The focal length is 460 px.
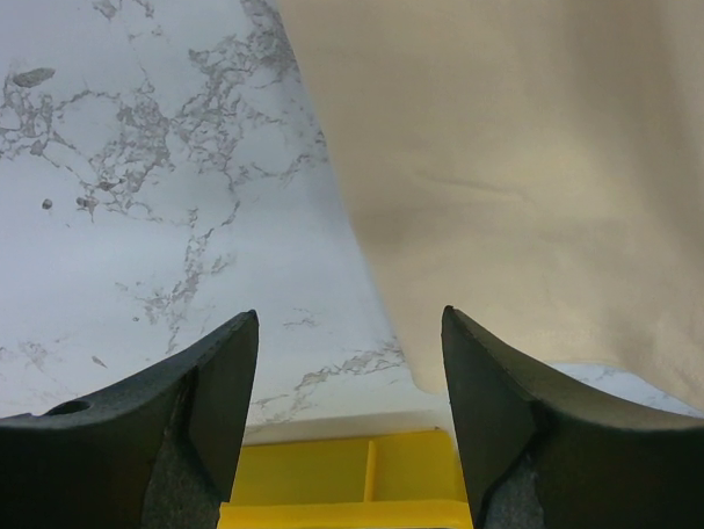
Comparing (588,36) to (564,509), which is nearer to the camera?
(564,509)

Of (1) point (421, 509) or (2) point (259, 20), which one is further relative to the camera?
(1) point (421, 509)

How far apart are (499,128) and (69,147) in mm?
175

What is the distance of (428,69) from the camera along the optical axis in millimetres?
153

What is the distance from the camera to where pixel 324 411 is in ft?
0.99

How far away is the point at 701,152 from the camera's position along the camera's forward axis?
140 mm

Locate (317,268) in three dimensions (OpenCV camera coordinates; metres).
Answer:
(-0.017, 0.002, 0.219)

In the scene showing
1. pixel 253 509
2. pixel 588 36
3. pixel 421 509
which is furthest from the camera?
pixel 253 509

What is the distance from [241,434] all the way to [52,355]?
238 mm

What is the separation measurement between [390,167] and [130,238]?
0.434 ft

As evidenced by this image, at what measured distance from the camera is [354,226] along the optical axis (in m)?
0.19

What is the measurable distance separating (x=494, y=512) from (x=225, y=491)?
0.210ft

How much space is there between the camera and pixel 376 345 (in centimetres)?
25.1

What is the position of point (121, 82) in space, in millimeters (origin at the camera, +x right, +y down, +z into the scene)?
(-87, -68, 169)

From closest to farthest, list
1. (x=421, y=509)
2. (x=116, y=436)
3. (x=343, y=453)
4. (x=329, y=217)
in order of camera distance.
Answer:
(x=116, y=436), (x=329, y=217), (x=421, y=509), (x=343, y=453)

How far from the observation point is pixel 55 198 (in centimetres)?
21.0

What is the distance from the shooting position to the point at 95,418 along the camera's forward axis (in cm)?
6.5

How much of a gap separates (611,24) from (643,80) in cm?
2.1

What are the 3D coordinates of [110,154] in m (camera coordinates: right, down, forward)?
(-0.102, -0.046, 0.191)

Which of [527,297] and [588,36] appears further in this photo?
[527,297]

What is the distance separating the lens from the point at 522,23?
0.14m

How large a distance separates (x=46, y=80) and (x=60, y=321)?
156 millimetres

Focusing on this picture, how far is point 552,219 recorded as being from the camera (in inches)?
7.19
